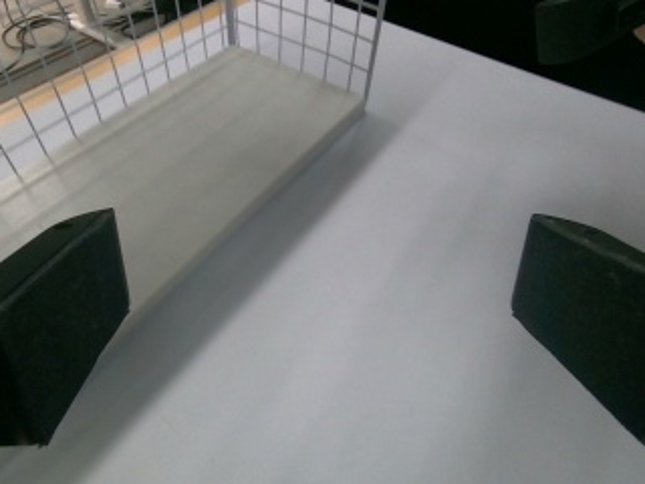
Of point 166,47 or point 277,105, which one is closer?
point 277,105

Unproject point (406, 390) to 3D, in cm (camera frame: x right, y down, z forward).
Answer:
(4.4, 8.0, 23.8)

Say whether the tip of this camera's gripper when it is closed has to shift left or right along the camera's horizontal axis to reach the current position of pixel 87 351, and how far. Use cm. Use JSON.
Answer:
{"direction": "left", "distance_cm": 4.5}

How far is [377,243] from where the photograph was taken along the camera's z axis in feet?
0.991

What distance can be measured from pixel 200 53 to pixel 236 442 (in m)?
0.371

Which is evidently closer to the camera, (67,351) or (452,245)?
(67,351)

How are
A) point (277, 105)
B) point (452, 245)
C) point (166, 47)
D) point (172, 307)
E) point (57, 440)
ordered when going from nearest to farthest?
point (57, 440), point (172, 307), point (452, 245), point (277, 105), point (166, 47)

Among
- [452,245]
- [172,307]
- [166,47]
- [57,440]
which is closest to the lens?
[57,440]

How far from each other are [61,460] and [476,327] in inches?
9.15

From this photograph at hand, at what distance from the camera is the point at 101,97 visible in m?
0.334

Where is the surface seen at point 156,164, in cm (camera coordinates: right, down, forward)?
(-12.2, -5.7, 31.2)

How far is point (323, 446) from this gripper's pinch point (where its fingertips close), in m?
0.143

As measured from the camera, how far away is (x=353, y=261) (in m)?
0.290

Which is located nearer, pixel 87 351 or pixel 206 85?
pixel 87 351

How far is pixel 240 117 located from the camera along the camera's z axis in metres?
0.354

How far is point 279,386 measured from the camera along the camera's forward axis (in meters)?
0.232

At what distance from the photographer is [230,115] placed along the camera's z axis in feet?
1.165

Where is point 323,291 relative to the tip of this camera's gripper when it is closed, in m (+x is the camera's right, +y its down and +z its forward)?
(-0.001, 0.029, 0.161)

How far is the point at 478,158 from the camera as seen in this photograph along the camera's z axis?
0.371 meters

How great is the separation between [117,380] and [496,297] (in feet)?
0.749

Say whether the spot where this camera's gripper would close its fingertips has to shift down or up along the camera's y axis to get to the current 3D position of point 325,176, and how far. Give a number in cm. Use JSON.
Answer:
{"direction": "up", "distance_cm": 5.2}

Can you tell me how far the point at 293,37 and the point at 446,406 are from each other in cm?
39.7

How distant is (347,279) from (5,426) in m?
0.228

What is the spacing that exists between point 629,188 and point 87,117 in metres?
0.444

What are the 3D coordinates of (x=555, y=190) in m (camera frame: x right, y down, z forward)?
(0.181, -0.040, 0.354)

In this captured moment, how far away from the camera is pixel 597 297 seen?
0.080 meters

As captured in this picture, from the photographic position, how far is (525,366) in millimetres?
254
